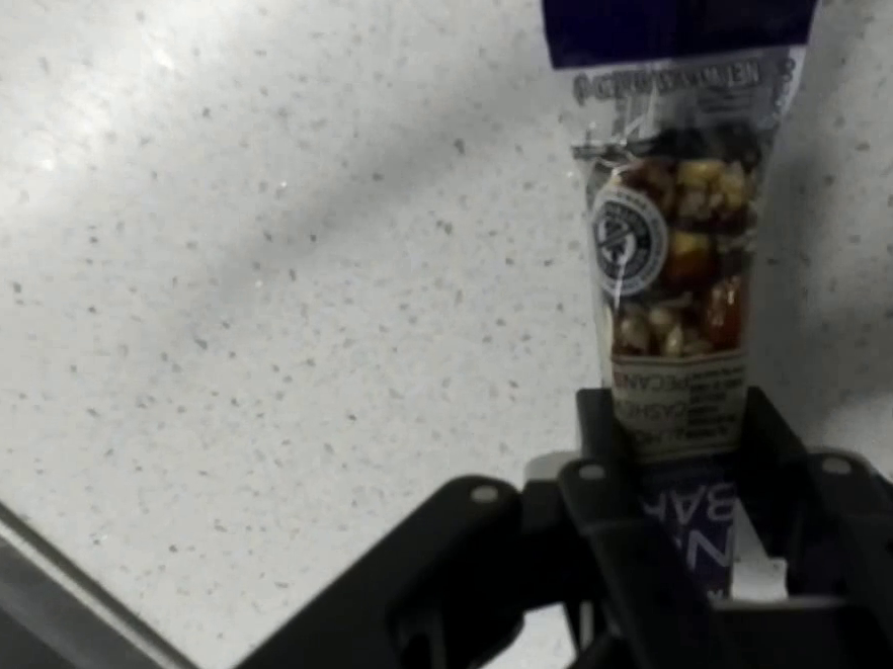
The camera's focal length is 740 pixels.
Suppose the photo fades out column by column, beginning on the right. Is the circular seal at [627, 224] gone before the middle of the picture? yes
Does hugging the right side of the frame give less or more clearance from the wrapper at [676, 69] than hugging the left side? less
